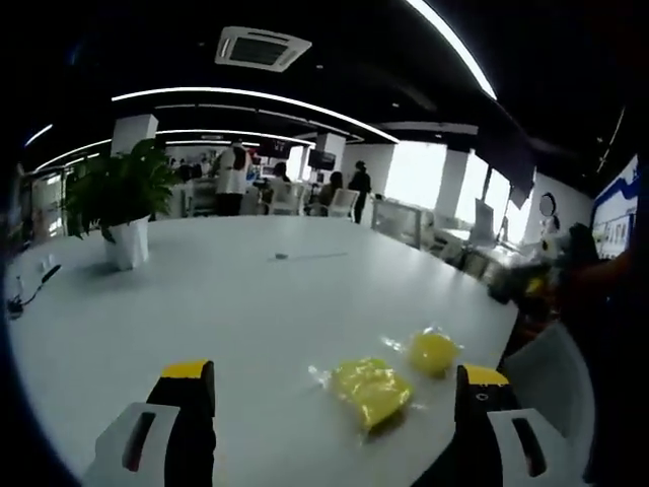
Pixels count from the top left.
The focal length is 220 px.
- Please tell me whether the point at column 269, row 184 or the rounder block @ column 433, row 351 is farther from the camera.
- The point at column 269, row 184.
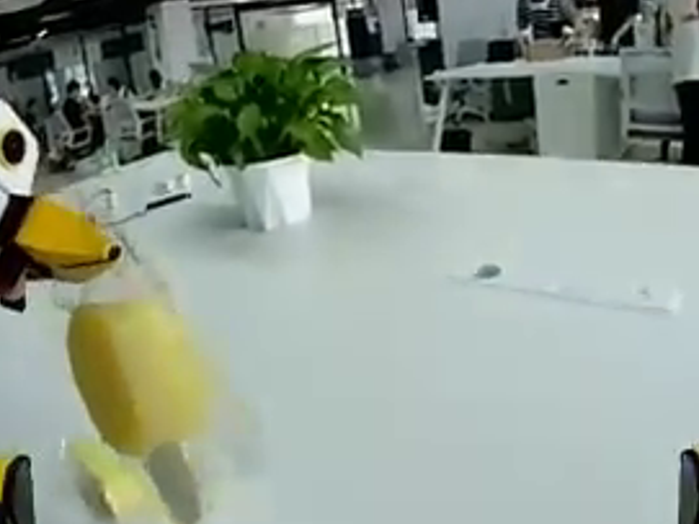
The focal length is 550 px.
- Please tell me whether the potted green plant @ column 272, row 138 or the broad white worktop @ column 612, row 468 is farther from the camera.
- The potted green plant.
